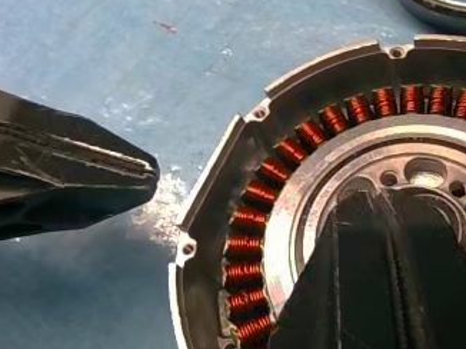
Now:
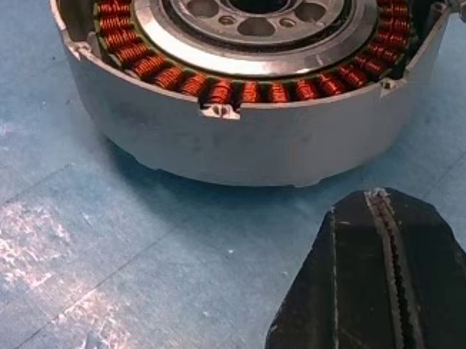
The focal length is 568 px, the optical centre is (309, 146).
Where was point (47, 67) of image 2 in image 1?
hidden
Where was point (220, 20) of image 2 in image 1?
hidden
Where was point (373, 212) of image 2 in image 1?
on the gripper
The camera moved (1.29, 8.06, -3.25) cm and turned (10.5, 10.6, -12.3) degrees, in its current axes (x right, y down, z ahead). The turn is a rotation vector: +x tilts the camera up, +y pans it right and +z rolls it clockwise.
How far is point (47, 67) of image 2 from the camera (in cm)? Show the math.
Match in image 1: hidden, so can't triangulate
Depth ≈ 16.1 cm
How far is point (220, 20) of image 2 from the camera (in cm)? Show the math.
Match in image 1: hidden, so can't triangulate
Depth ≈ 13.8 cm
